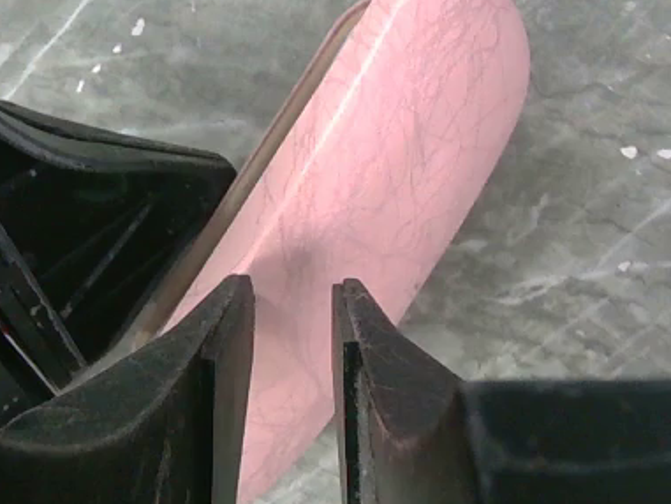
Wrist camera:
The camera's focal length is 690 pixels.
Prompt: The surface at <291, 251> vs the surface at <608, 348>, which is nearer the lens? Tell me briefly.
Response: The surface at <291, 251>, by the look of it.

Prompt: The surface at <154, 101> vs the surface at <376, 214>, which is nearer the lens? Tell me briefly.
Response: The surface at <376, 214>, by the look of it.

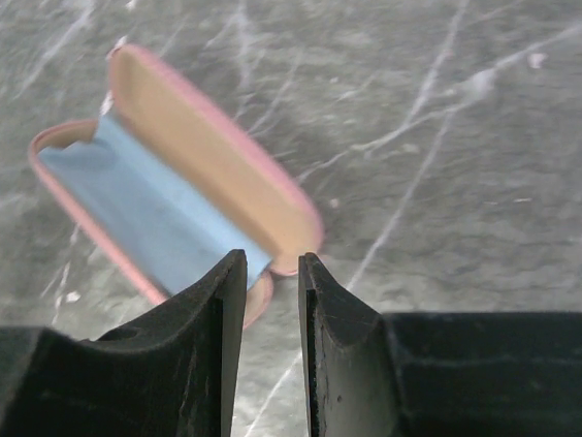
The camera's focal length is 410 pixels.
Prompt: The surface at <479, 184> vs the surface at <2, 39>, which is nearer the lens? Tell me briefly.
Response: The surface at <479, 184>, by the look of it.

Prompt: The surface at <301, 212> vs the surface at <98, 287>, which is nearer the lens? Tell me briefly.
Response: The surface at <301, 212>, by the look of it.

